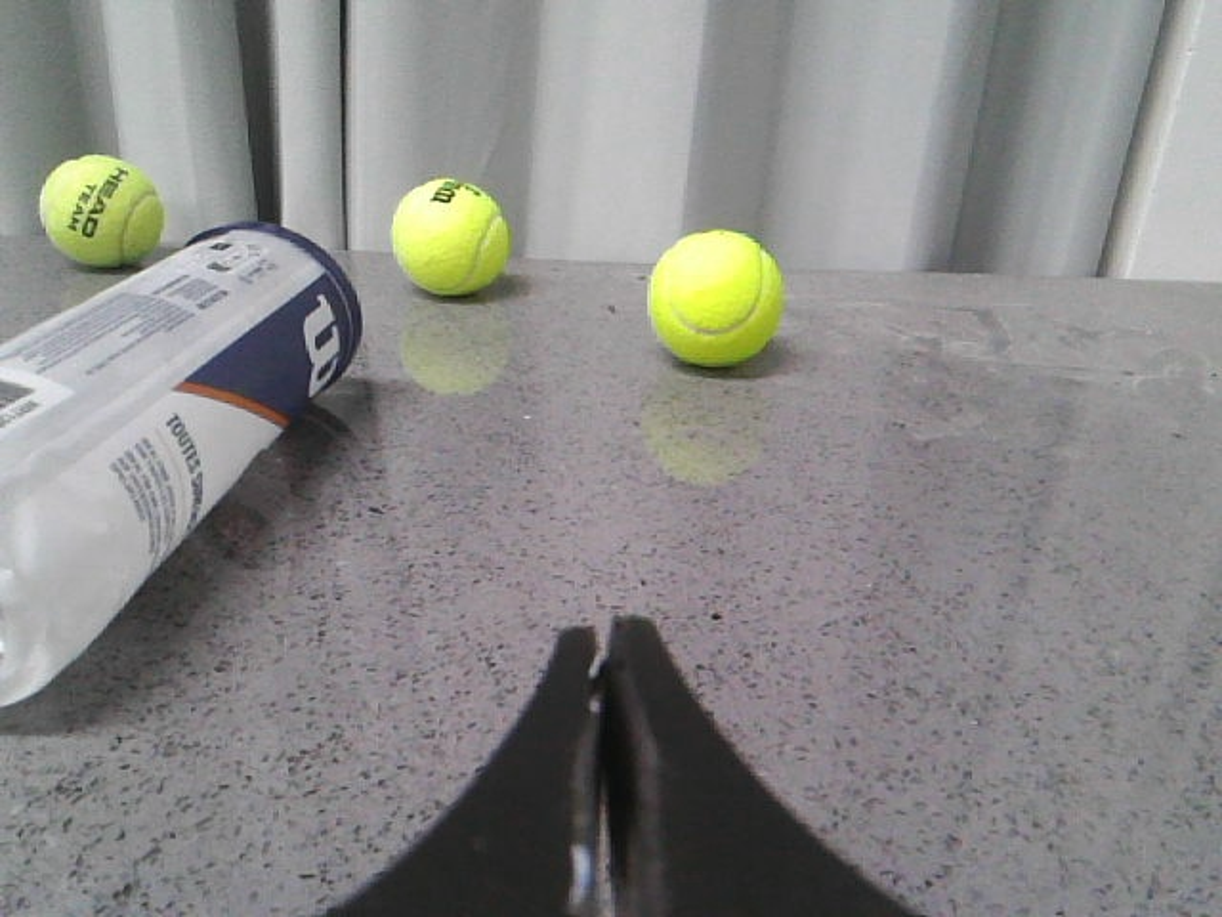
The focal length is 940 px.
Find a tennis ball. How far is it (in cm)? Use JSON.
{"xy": [715, 285], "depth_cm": 43.6}
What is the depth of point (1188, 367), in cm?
50.6
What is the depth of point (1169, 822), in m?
0.215
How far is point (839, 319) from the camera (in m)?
0.558
